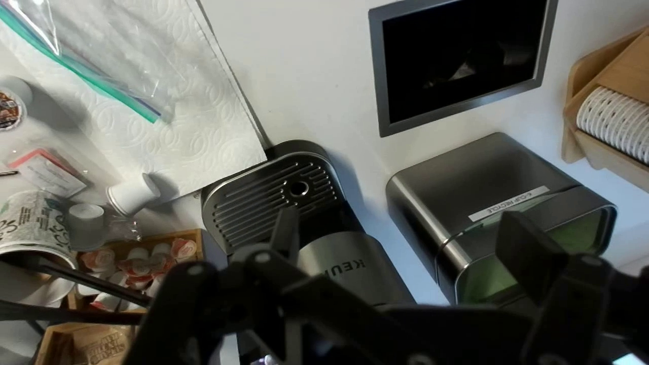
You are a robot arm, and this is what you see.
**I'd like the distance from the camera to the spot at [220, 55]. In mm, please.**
433 millimeters

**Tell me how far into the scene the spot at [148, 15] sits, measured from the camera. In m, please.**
0.388 meters

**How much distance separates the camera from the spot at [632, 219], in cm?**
95.0 centimeters

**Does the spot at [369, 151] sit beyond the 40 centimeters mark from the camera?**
Yes

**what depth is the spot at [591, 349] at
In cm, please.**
7.3 centimeters

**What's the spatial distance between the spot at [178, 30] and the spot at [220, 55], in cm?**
5.0 centimeters

